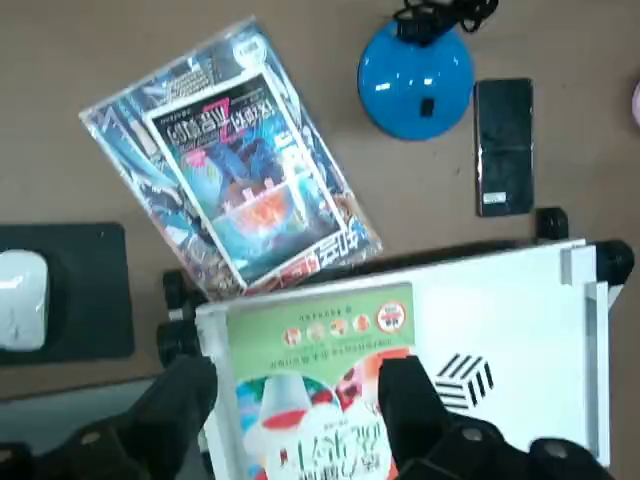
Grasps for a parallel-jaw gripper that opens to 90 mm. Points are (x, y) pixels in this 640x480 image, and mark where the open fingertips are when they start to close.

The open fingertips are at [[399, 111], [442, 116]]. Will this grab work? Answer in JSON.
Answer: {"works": true}

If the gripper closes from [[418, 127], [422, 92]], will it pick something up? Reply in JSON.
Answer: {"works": true}

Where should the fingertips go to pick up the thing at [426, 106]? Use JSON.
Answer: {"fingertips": [[406, 110], [436, 110]]}

